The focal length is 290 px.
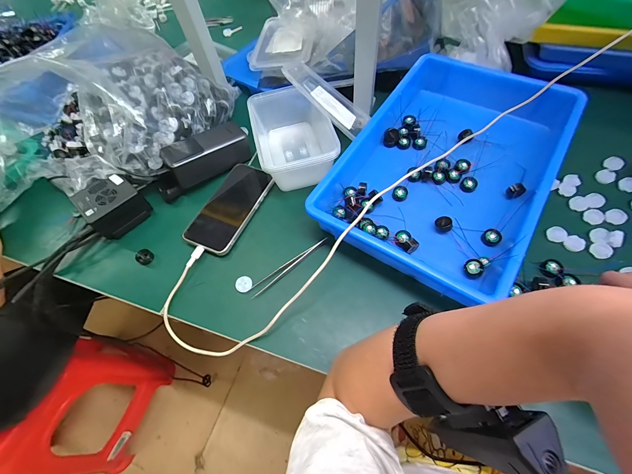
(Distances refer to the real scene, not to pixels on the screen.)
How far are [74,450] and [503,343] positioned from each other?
1324mm

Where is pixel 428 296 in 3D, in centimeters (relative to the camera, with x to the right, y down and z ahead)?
(13.6, 7.2, 34.9)

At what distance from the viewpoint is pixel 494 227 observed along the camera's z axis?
37.3 cm

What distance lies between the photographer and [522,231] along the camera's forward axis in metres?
0.344

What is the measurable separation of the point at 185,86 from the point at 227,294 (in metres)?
0.356

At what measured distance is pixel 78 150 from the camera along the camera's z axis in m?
0.477

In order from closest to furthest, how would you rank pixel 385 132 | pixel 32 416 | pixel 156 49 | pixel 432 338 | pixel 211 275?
pixel 432 338 → pixel 211 275 → pixel 385 132 → pixel 156 49 → pixel 32 416

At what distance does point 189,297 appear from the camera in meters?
0.383

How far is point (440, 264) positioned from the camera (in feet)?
1.228

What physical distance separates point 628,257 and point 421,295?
0.264 m

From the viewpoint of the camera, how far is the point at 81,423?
97.2 cm

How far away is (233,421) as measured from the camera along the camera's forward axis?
0.934 m

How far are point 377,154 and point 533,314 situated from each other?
396mm

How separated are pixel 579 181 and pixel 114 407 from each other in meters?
1.426

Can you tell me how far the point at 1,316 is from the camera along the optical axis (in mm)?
547

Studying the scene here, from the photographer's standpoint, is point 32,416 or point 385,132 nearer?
point 385,132

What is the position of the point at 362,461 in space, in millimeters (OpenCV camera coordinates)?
(30, 146, 188)

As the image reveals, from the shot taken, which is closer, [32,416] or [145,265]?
[145,265]

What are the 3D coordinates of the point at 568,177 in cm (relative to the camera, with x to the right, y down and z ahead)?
(36.4, -8.6, 41.5)

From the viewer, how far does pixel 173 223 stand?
1.478 feet

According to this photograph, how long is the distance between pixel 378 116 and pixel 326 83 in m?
0.133

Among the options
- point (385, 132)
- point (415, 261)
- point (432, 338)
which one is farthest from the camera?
point (385, 132)

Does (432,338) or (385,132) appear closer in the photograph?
(432,338)
